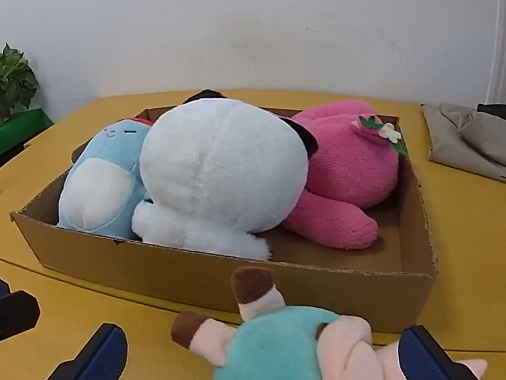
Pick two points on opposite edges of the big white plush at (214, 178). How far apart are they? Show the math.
Physical span ≈ 14.9 cm
Edge pixels: (139, 154), (295, 205)
Span in the image = √((295 − 139)² + (205 − 154)²) = 164 px
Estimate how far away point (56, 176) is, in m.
0.555
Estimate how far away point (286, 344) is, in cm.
18.2
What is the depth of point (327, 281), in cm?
24.1
